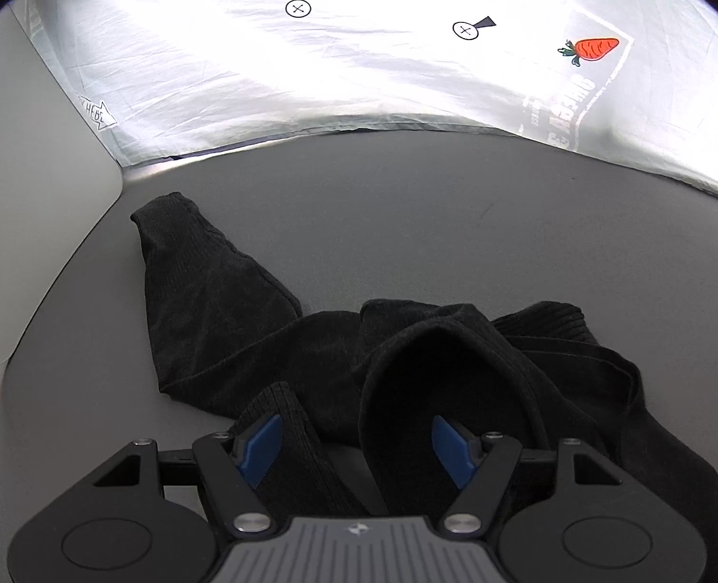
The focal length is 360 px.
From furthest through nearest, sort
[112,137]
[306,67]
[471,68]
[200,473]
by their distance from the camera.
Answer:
1. [112,137]
2. [306,67]
3. [471,68]
4. [200,473]

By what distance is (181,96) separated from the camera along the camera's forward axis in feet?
1.328

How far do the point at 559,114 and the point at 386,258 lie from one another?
299mm

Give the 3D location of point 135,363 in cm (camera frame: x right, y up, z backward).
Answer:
(-18.9, -5.5, -25.1)

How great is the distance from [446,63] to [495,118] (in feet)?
0.307

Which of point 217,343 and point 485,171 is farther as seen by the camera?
point 485,171

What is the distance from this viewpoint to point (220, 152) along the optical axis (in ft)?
1.532

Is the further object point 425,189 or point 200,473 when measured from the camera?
point 425,189

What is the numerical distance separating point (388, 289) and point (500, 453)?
0.605 feet

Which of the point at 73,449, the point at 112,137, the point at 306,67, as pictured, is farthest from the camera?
the point at 112,137

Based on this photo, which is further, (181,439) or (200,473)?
(181,439)

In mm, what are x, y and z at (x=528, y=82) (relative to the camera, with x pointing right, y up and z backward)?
(191, 247, -324)

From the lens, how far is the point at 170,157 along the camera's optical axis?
0.474 m

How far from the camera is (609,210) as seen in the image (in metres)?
0.298

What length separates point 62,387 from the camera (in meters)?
0.246

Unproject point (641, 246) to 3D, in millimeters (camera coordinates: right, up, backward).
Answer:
(274, 54, -263)

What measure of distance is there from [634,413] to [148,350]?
1.147 ft

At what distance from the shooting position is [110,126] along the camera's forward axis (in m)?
0.420

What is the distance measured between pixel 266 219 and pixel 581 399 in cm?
30.8

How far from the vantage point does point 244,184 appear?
15.54 inches

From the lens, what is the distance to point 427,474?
0.142 metres

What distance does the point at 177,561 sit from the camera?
0.041 m

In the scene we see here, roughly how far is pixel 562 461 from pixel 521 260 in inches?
8.60
